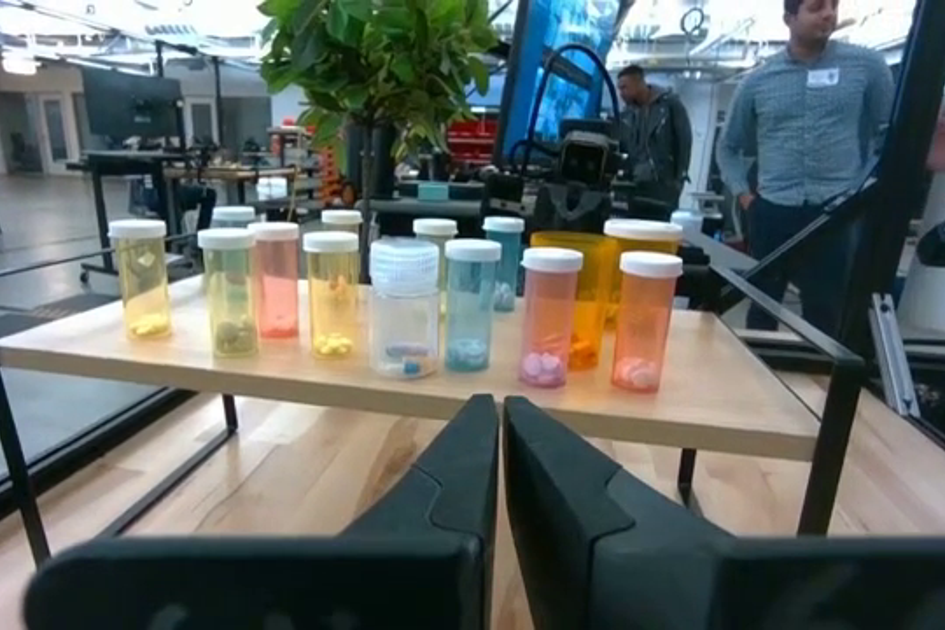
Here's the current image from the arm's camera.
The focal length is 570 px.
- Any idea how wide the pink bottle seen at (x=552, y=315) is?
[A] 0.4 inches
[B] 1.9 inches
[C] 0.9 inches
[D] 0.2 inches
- C
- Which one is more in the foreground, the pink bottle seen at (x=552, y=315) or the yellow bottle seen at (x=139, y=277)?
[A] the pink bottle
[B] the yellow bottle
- A
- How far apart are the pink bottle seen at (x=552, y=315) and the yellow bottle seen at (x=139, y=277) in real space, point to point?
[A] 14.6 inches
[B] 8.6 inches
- B
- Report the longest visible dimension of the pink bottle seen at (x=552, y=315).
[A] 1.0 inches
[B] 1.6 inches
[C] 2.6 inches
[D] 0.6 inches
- C
